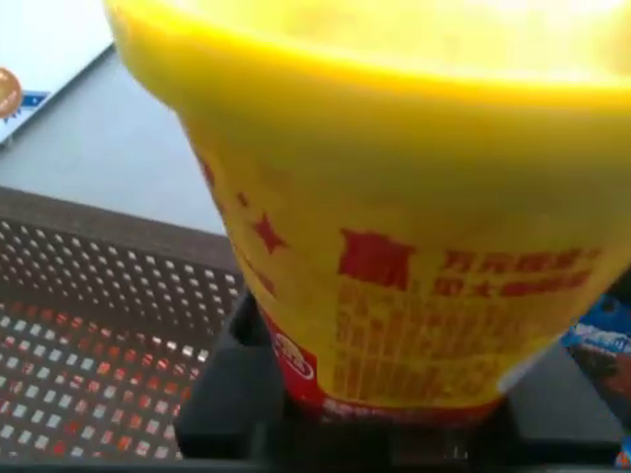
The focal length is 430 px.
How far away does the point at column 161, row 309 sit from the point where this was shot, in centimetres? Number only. 23.6
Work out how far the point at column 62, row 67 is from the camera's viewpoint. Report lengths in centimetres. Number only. 148.3
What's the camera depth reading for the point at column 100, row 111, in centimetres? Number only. 150.3
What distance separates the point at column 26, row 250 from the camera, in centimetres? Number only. 23.5
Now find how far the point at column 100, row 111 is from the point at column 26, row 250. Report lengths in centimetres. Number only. 145.6
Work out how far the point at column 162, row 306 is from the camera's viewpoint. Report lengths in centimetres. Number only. 23.4
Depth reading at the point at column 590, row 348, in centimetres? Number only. 44.3
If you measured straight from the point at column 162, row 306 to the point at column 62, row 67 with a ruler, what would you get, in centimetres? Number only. 157.9
